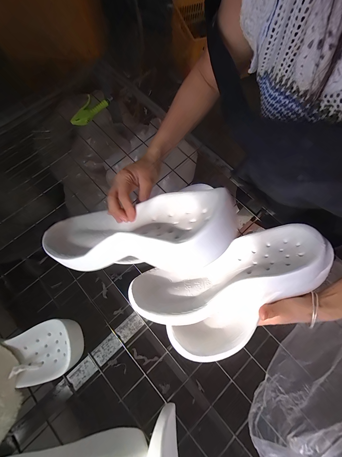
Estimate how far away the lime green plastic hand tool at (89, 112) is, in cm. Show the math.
Edge pixels: (70, 122), (112, 97)
True span parallel to the image plane ≈ 15.8 cm
Span in pixels = sqrt((112 - 70)^2 + (122 - 97)^2) = 49 px
Focal length ≈ 190 px
Depth = focal length * true span / span in pixels = 190 * 15.8 / 49 = 61.3 cm
